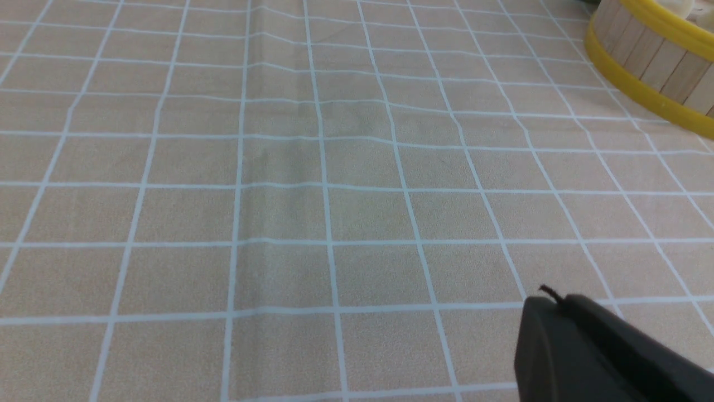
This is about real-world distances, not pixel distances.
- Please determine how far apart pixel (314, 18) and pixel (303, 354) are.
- ~29.3 centimetres
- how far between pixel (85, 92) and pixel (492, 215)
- ~25.0 centimetres
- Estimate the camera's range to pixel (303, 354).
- ~20.8 centimetres
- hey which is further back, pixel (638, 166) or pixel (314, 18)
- Pixel (314, 18)
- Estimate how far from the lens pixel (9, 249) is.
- ~22.3 centimetres
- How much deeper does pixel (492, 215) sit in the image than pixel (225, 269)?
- ~4.9 centimetres
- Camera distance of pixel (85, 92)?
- ~30.3 centimetres
